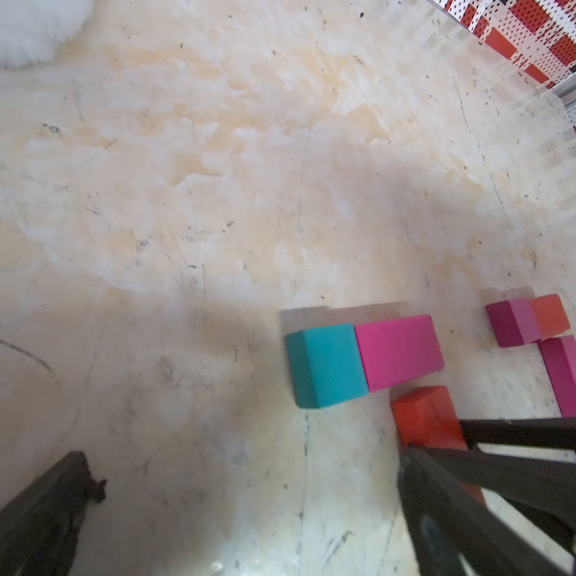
the purple block at <516, 329> aperture needed (centimetres): 3.3
object width the teal block at <324, 356> (centimetres): 3.1
which nearer the red-orange block at <548, 310> vs the teal block at <324, 356>: teal block
